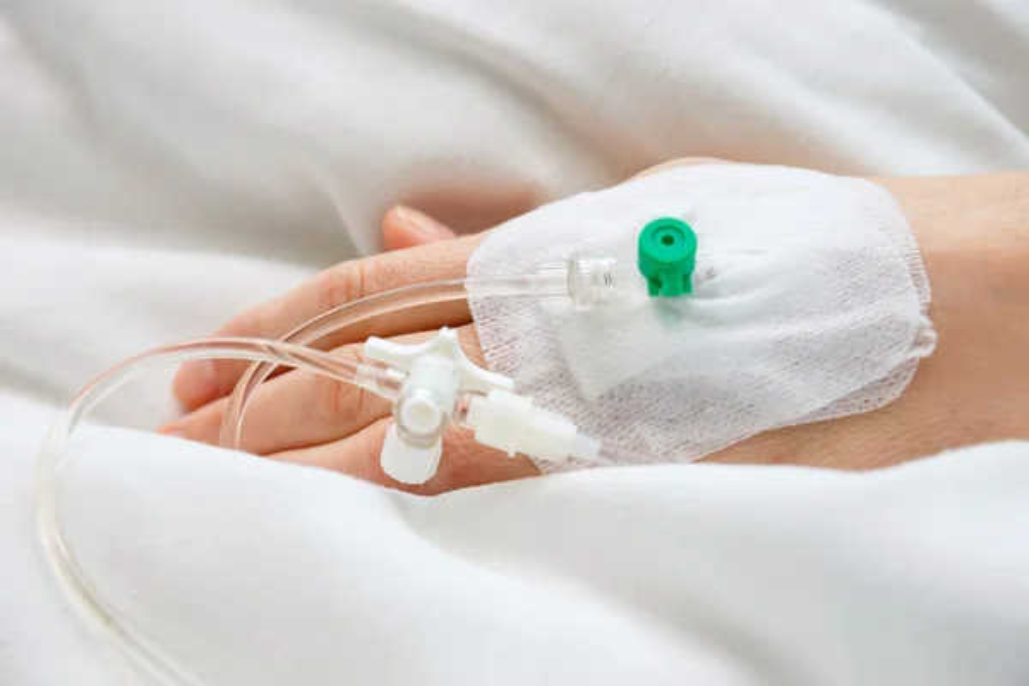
Prompt: Give me a length estimate for the white gauze dressing located at (740, 323). Tell me briefly.
Response: Approximately 9.0 cm.

Prompt: How wide is the white gauze dressing located at (740, 323) where the fingers would close on it? Tell me briefly.
Response: 5.5 cm wide.

Prompt: Could you tell me how far apart the green cap located at (667, 256) and the white plastic connector located at (426, 400) really are? Tell me briefly.
Response: Approximately 5.5 cm.

Prompt: Is the white plastic connector located at (426, 400)'s width bigger than 1 cm?
Response: yes

Prompt: Find the true width of the green cap. Tell me briefly.
Response: My estimate is 1.1 cm.

